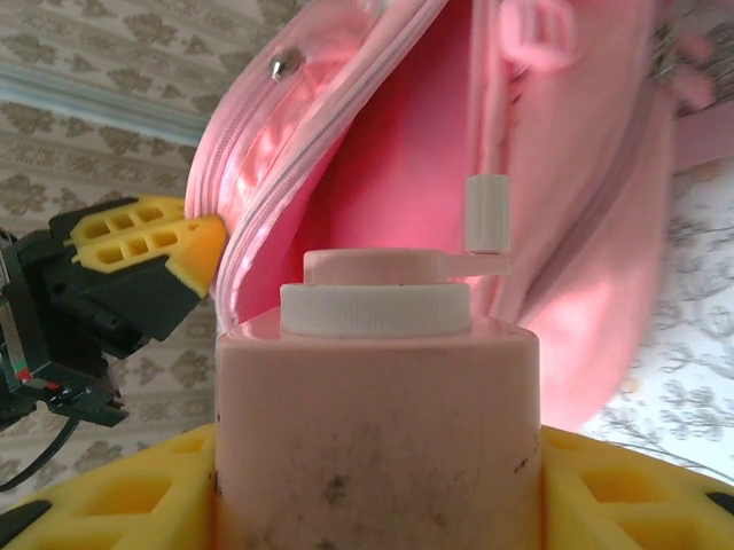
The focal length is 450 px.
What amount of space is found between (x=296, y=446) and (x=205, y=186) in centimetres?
17.2

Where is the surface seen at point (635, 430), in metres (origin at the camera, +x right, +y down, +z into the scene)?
(0.150, 0.088, 0.251)

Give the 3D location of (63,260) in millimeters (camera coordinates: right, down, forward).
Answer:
(-134, -6, 193)

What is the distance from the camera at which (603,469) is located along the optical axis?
0.071 m

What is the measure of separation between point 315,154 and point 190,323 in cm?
73.8

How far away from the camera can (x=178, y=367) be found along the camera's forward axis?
80.3 cm

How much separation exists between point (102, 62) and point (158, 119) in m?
0.143

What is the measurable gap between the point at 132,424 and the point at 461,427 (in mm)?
820

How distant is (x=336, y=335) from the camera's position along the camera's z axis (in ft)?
0.235

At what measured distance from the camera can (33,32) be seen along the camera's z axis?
0.634 meters

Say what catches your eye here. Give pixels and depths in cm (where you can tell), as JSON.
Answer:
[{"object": "bag", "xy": [596, 229]}, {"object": "pink bottle", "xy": [376, 391], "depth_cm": 6.7}]

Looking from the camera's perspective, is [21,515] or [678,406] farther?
[678,406]

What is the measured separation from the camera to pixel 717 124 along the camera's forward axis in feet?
0.760

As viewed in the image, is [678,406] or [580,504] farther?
[678,406]

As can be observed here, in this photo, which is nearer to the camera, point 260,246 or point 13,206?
point 260,246

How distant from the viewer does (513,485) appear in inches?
2.82

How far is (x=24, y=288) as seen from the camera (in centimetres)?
18.2

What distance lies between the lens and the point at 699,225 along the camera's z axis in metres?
0.235
